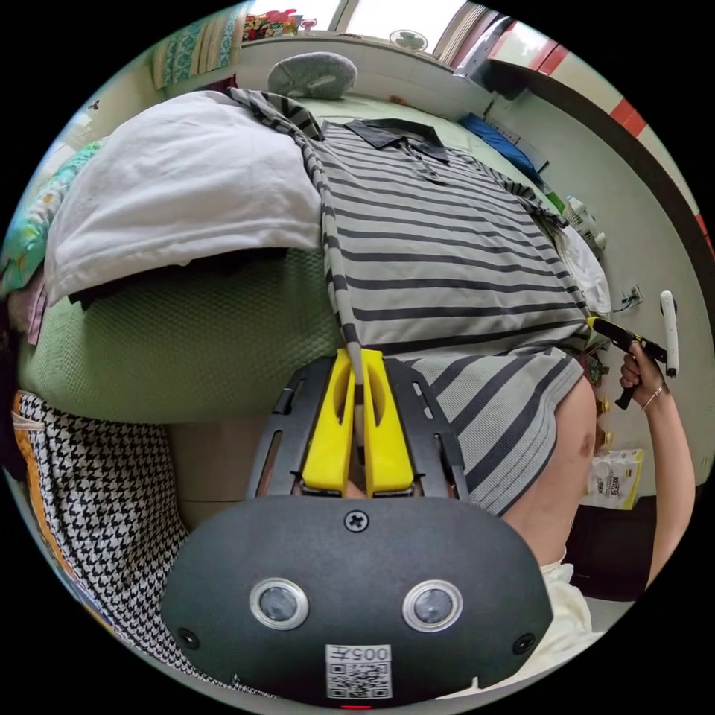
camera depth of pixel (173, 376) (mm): 188
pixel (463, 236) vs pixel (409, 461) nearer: pixel (409, 461)
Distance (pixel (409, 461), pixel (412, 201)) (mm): 390
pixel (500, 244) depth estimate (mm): 304
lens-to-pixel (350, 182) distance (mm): 264
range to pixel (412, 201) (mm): 293
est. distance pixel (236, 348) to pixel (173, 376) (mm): 95
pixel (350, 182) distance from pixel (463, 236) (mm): 206
